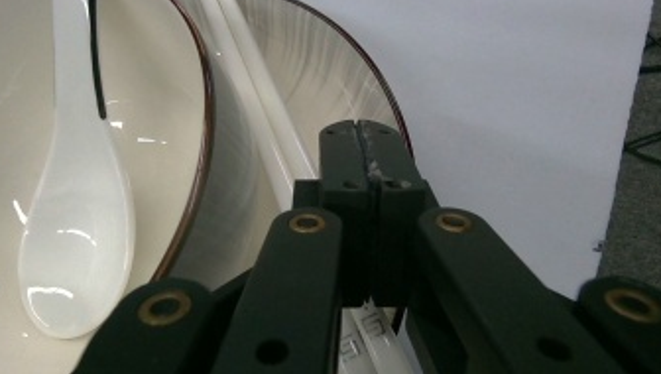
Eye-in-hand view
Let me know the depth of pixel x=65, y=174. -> around 12.8 centimetres
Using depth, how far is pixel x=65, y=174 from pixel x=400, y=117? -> around 10.1 centimetres
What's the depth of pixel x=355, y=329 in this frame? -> around 9.4 centimetres
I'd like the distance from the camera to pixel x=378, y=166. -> around 9.3 centimetres
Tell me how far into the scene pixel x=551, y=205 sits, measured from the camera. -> around 13.4 centimetres
